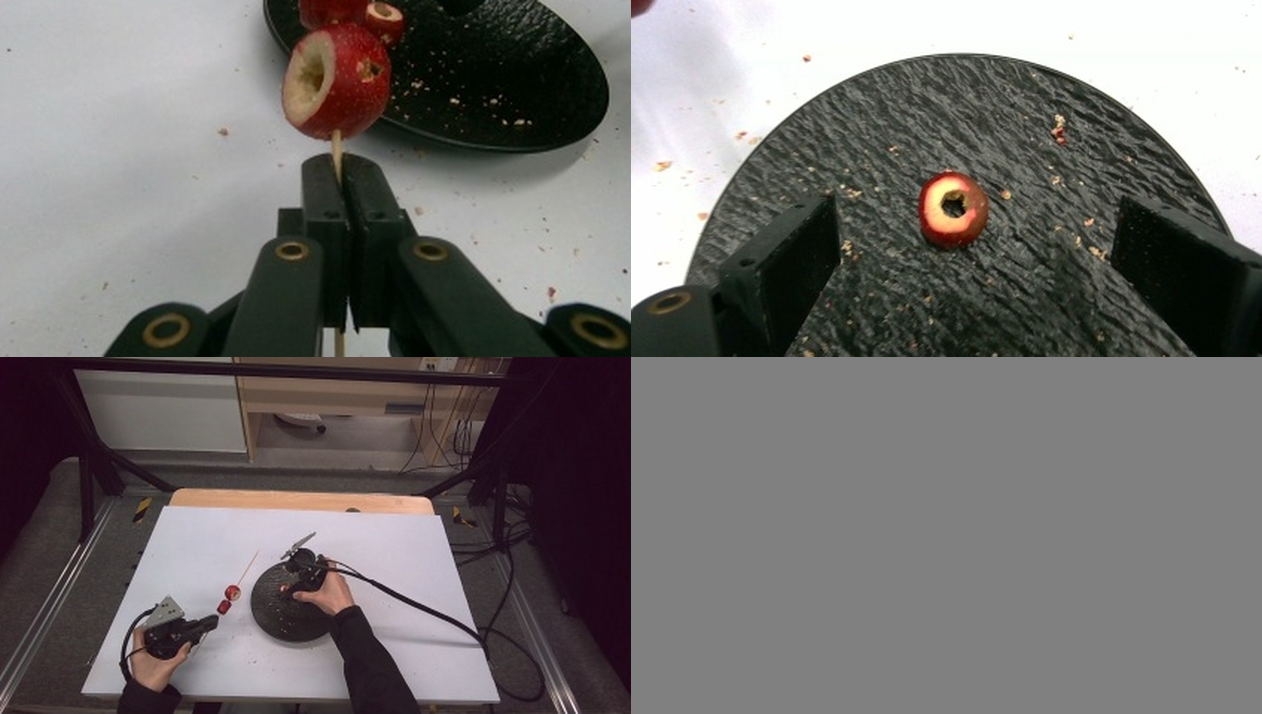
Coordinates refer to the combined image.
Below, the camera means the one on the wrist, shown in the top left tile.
Question: The spot at [474, 161] farther than the spot at [619, 302] by? Reply in plain English.
Answer: Something like 36 mm.

Question: The spot at [240, 41] farther than the spot at [152, 148] by? Reply in plain English.
Answer: Something like 60 mm.

Question: The spot at [434, 114] farther than the spot at [30, 356] by? Reply in plain English.
Answer: Something like 84 mm.

Question: How far from the camera would you say the spot at [529, 274] is? Reply in plain English.
Answer: Estimated at 171 mm.

Question: What is the direct line distance between the spot at [529, 274] and the spot at [240, 41]? Reply in plain English.
Answer: Roughly 192 mm.

Question: If you measured straight from the spot at [152, 148] to the spot at [474, 161] with a ruler, what would you get? Reply in plain English.
Answer: Best guess: 157 mm.

